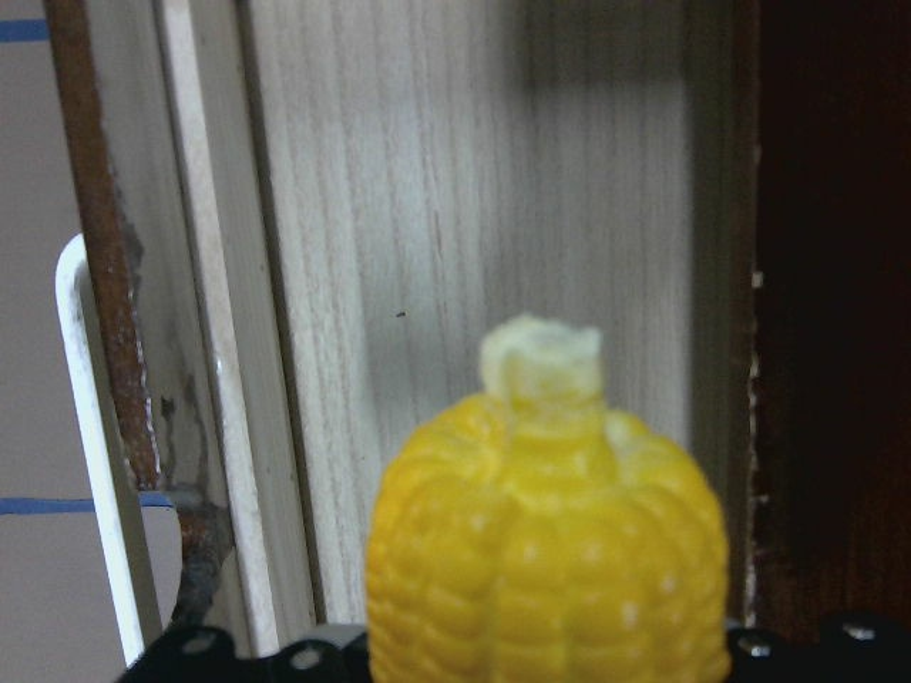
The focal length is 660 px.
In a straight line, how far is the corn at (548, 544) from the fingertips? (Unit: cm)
5.8
